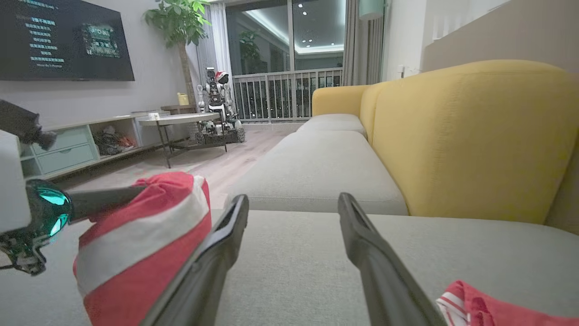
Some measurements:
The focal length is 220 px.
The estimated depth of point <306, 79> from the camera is 377.4 cm.
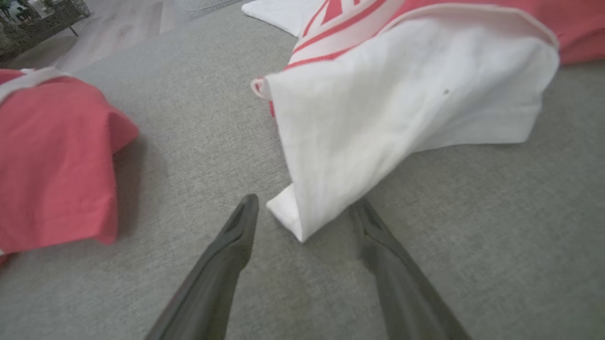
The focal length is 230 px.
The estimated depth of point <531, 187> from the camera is 10.2 cm.
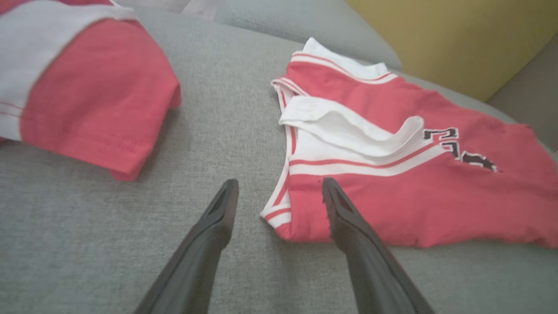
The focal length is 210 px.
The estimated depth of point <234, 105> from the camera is 18.4 cm.
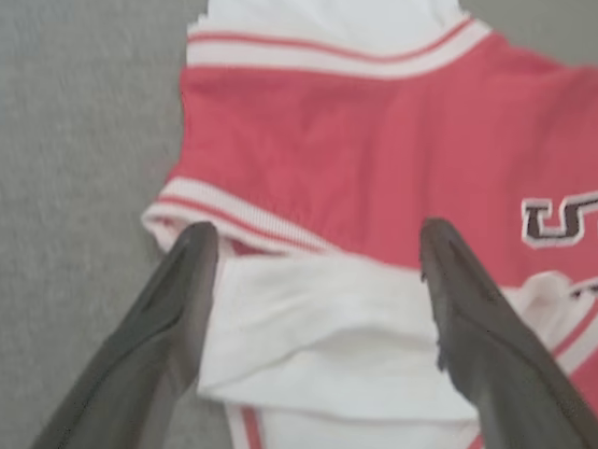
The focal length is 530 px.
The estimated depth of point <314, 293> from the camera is 16.4 cm.
